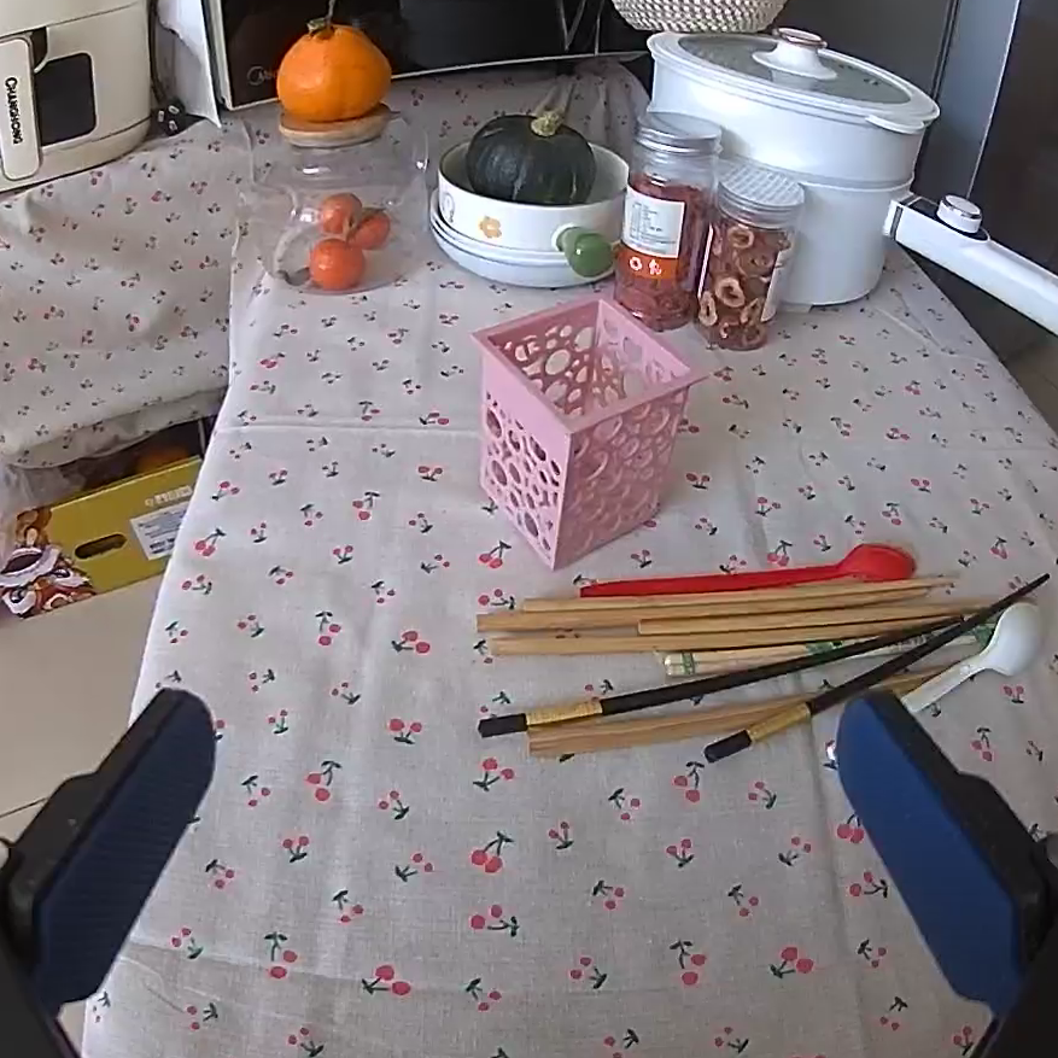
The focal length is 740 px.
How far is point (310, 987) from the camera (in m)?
0.213
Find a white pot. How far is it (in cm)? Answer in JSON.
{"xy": [840, 123], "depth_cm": 41.5}
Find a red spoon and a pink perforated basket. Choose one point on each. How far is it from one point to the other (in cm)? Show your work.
Red spoon: at (880, 563), depth: about 35.8 cm
Pink perforated basket: at (578, 466), depth: about 31.2 cm
Gap across the image: about 17.2 cm
Depth gap = 35.8 - 31.2 = 4.6 cm
Straight-line distance = sqrt(gap across the image^2 + depth gap^2) = sqrt(17.2^2 + 4.6^2) = 17.8 cm
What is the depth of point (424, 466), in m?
0.406
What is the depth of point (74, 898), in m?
0.063
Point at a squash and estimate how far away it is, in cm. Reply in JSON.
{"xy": [337, 74], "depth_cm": 43.2}
